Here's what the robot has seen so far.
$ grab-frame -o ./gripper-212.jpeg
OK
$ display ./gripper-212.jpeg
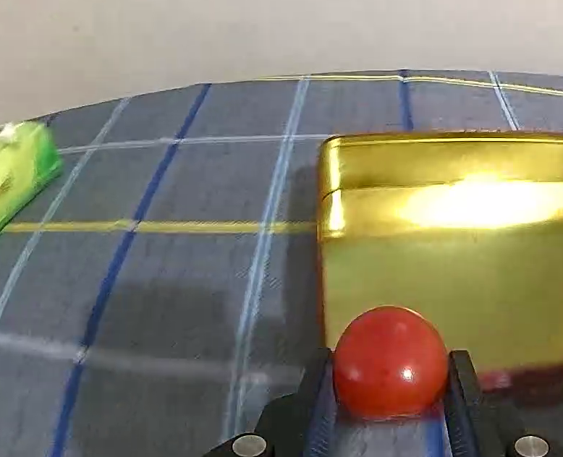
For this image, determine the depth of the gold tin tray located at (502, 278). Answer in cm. 24.8 cm.
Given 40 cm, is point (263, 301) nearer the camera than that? Yep.
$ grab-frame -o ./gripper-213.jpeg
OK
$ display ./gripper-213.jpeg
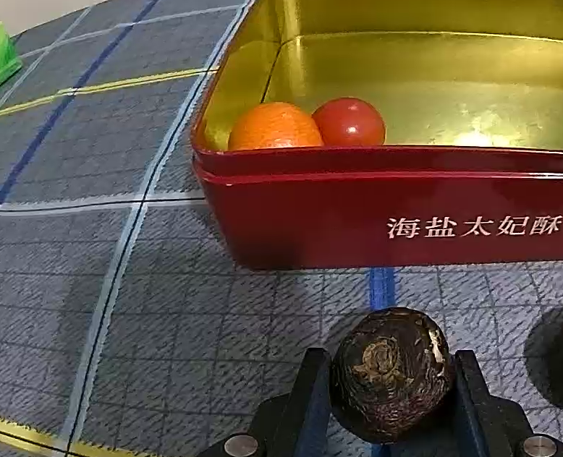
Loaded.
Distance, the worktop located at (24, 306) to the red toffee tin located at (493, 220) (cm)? 18.5 cm.
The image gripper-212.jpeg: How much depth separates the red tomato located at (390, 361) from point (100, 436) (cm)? 11.7 cm.
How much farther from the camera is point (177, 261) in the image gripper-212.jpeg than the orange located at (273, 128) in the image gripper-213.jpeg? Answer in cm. 15.4 cm.
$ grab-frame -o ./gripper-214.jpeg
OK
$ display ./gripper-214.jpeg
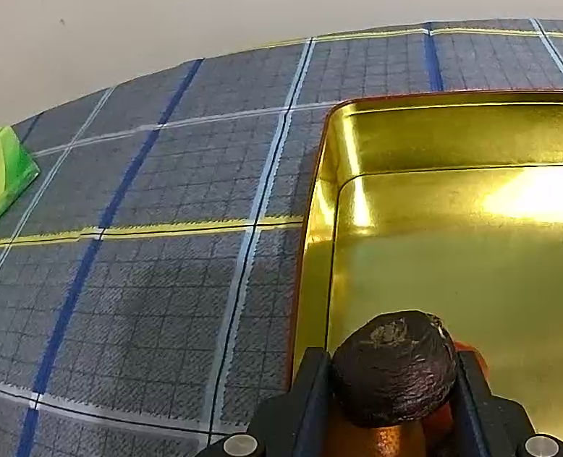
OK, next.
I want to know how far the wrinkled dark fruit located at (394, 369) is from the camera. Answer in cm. 9.9 cm.
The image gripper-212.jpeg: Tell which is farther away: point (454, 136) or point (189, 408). Point (454, 136).
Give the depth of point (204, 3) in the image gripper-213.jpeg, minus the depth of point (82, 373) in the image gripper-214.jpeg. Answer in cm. 15.1 cm.
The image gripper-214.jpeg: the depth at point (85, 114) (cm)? 40.1 cm.
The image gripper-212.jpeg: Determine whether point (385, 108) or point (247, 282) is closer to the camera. Point (247, 282).
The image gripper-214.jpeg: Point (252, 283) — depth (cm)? 20.8 cm.
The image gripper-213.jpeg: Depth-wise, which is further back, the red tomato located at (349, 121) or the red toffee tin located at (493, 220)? The red tomato.
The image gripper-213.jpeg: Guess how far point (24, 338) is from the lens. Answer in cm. 15.7 cm.
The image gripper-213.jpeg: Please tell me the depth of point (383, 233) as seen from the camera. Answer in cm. 13.4 cm.
